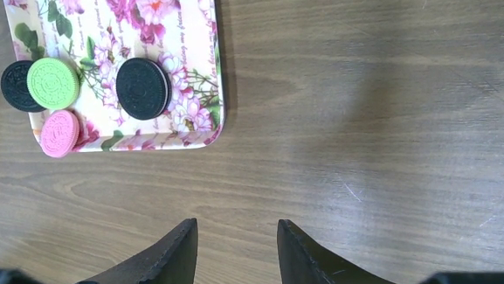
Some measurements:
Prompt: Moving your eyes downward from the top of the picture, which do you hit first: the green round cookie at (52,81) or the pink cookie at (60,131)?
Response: The green round cookie.

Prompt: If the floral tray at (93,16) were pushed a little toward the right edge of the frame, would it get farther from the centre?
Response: No.

